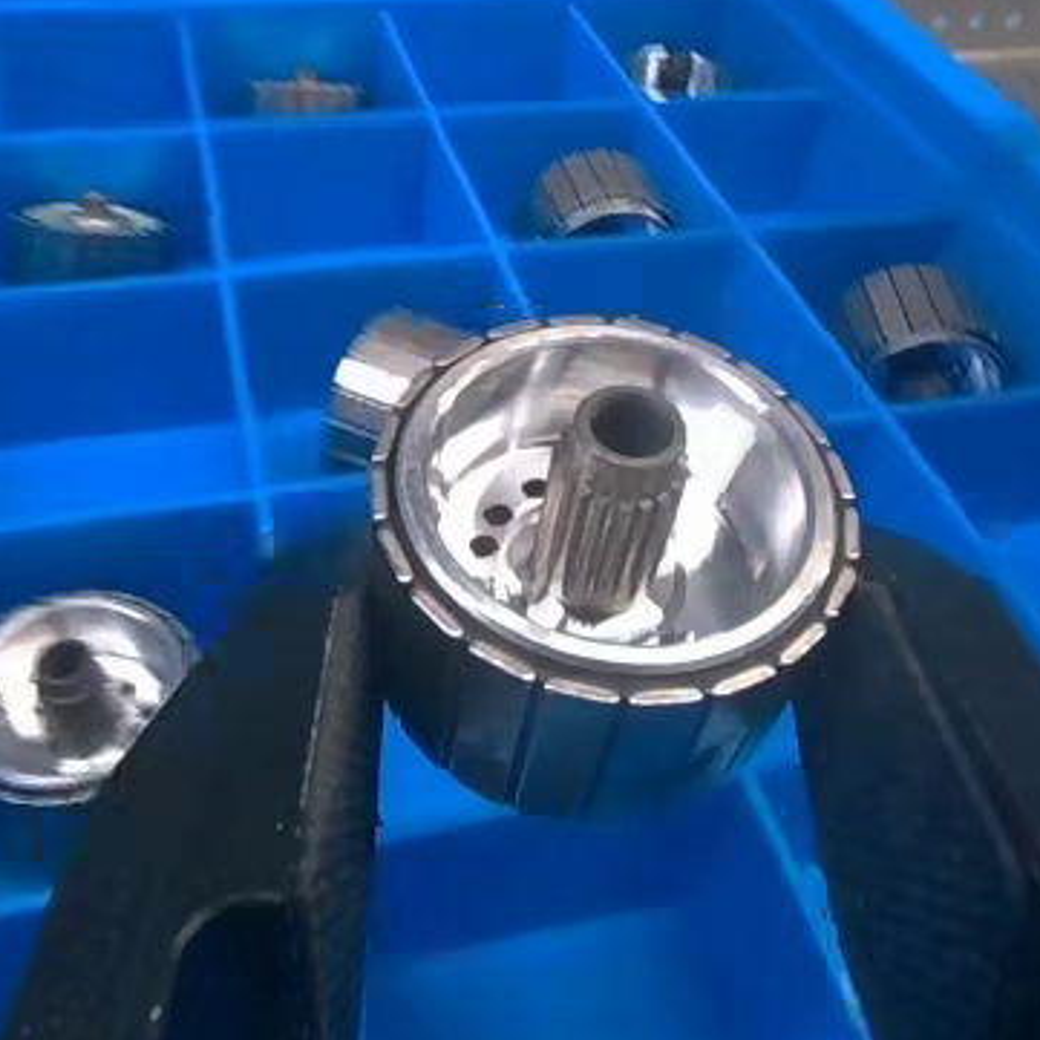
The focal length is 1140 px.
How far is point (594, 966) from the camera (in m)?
0.158
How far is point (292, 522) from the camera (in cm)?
17.3
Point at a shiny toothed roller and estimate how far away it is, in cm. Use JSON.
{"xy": [620, 531], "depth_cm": 8.4}
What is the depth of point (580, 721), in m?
0.082
